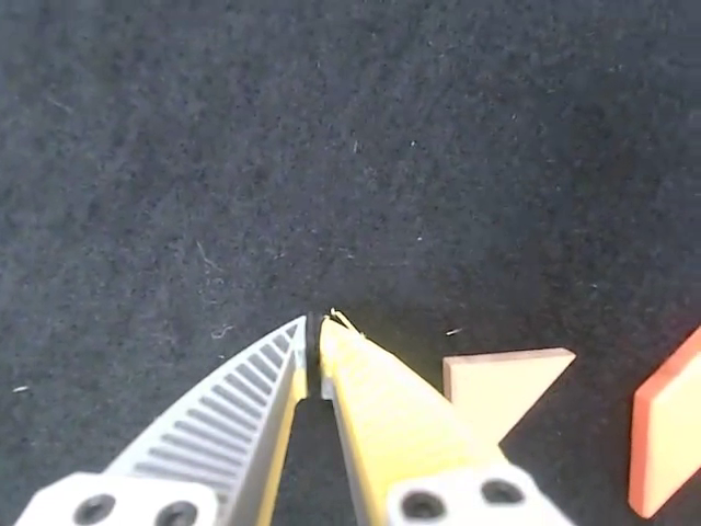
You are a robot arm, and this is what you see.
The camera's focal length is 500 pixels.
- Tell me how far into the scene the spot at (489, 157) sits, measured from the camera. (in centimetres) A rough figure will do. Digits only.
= 13
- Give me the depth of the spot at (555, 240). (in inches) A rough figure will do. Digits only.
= 5
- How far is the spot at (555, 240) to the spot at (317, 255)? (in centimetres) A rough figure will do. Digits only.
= 6
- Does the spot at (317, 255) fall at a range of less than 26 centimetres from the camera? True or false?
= True.
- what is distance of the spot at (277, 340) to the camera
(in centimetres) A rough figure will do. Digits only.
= 12
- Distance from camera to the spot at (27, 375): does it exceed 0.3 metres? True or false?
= False.
